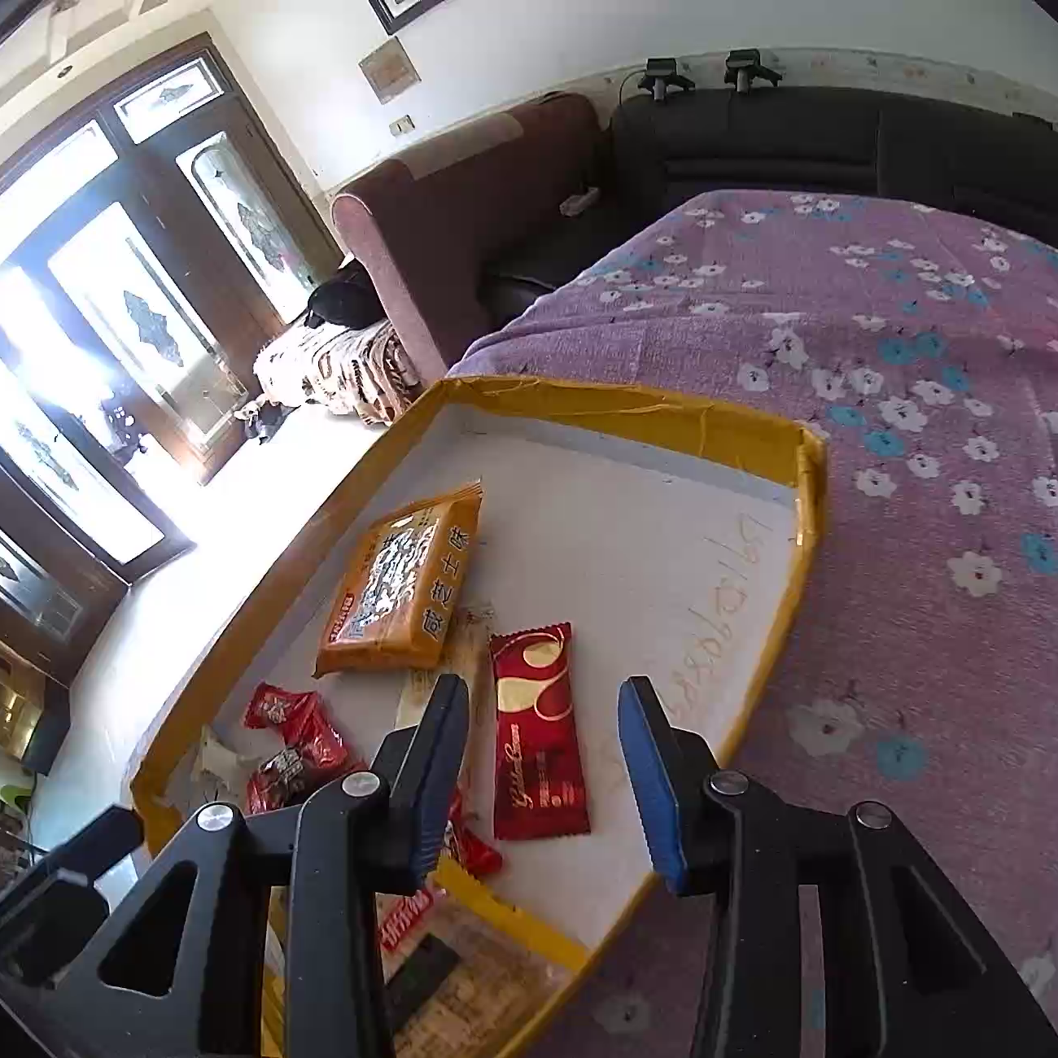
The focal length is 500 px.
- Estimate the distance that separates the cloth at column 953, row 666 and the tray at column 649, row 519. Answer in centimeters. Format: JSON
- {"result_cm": 14.9}
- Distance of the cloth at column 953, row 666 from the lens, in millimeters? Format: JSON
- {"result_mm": 138}
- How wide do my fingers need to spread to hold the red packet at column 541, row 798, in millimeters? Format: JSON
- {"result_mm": 29}
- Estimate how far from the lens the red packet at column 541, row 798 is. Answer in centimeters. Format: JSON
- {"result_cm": 16.4}
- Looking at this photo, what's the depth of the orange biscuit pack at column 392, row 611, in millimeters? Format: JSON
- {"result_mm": 209}
